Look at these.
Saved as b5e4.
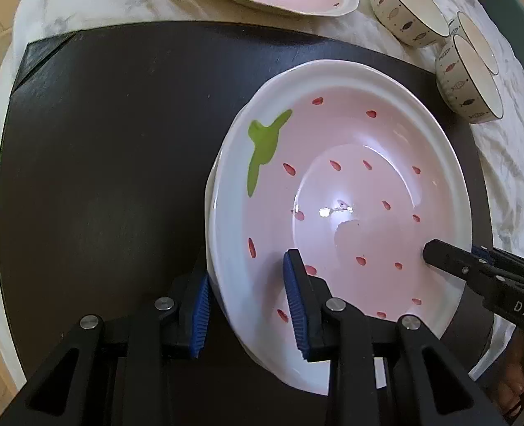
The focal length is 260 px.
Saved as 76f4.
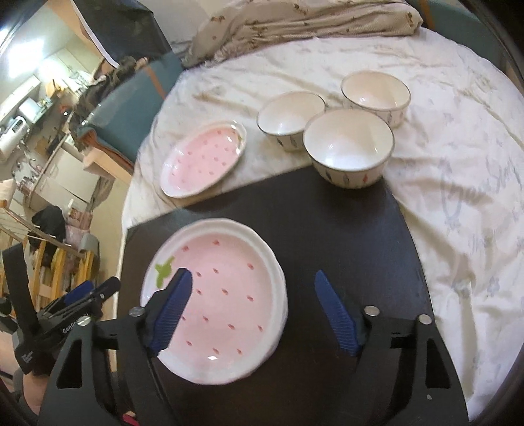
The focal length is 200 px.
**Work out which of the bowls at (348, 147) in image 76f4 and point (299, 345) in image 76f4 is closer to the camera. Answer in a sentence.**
Checking the bowls at (348, 147) in image 76f4 against point (299, 345) in image 76f4, the one with less depth is point (299, 345) in image 76f4.

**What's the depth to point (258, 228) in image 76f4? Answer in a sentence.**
Seen from the camera, point (258, 228) in image 76f4 lies at a depth of 265 mm.

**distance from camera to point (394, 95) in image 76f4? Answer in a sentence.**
The camera is separated from point (394, 95) in image 76f4 by 219 mm.

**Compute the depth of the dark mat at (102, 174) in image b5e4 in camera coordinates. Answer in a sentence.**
The dark mat at (102, 174) in image b5e4 has a depth from the camera of 119 mm.

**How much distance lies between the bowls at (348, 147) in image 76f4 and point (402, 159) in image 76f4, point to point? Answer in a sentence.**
The real-world distance between the bowls at (348, 147) in image 76f4 and point (402, 159) in image 76f4 is approximately 79 mm.

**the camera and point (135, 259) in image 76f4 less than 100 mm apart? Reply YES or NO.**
NO

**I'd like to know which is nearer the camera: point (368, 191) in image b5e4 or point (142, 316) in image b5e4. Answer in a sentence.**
Of point (368, 191) in image b5e4 and point (142, 316) in image b5e4, the one in front from the camera's view is point (142, 316) in image b5e4.

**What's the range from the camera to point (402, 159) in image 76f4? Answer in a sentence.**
Looking through the camera, point (402, 159) in image 76f4 is about 206 mm away.

